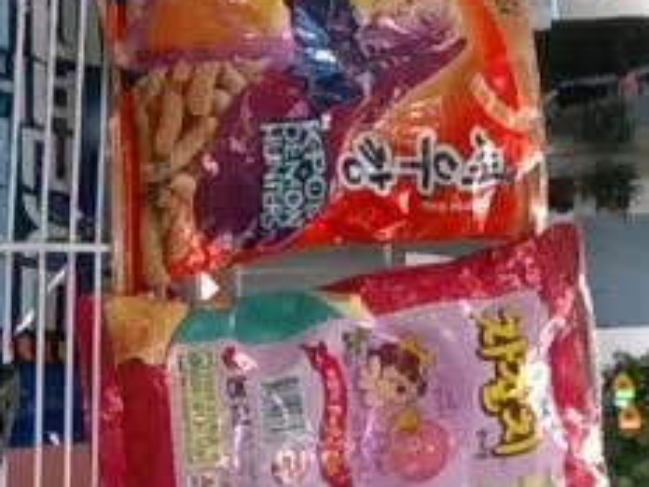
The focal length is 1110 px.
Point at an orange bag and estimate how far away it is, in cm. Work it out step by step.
Location: (323, 79)
Opposite edges: (115, 84), (534, 59)
Size in pixels = √((534 - 115)² + (84 - 59)²) = 420 px
True size ≈ 19.6 cm
Distance from the camera = focal length · true size / size in pixels = 1110 · 19.6 / 420 = 51.8 cm
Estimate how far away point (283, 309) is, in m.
0.479
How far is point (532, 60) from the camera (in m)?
0.542
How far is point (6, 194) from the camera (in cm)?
50.0
